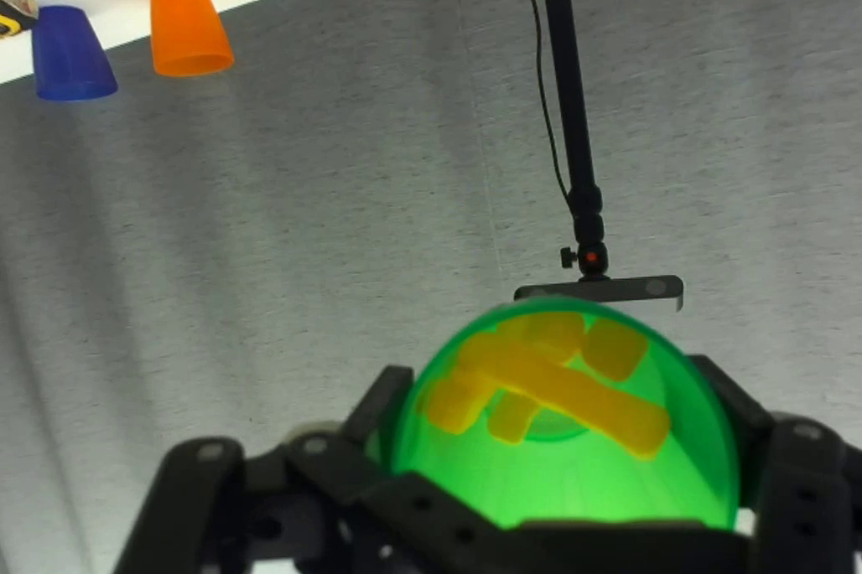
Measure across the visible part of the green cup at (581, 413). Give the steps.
Actual size: about 7.7 cm
Opposite edges: (402, 412), (724, 414)
Size in pixels = sqrt((724 - 402)^2 + (414 - 412)^2) = 322 px
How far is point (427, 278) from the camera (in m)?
1.239
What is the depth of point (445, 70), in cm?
111.9
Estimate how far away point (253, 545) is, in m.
0.113
